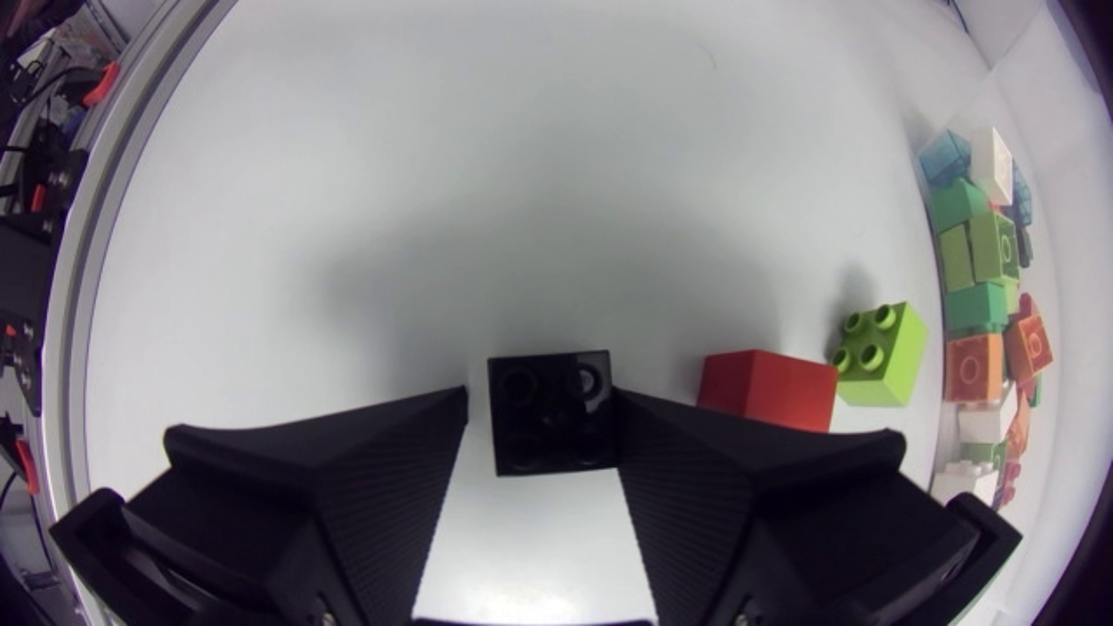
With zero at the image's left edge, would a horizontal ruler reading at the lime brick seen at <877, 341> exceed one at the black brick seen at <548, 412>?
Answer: Yes
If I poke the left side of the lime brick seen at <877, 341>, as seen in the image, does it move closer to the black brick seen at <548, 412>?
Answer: No
